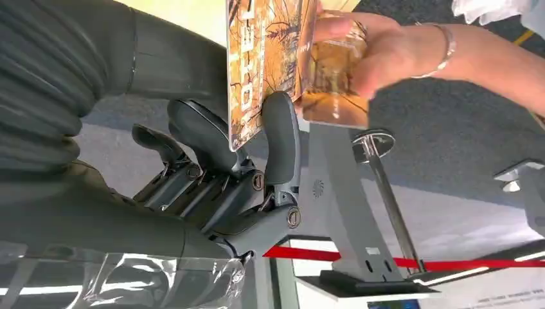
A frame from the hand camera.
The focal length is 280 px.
If you measured from the camera, how much farther would the spot at (527,186) be than the spot at (477,100), in meters? Tell me briefly.
Roughly 0.72 m.
Which one's further back, the spot at (383,123) or the spot at (382,277)? Tell me briefly.
The spot at (383,123) lies farther out.
Report the depth value at the spot at (449,137). Give it in meters. Tell me briefly.
Estimated at 2.05 m.
What's the distance from my viewpoint to the spot at (309,221), in meters? Tell me briefly.
Roughly 3.15 m.
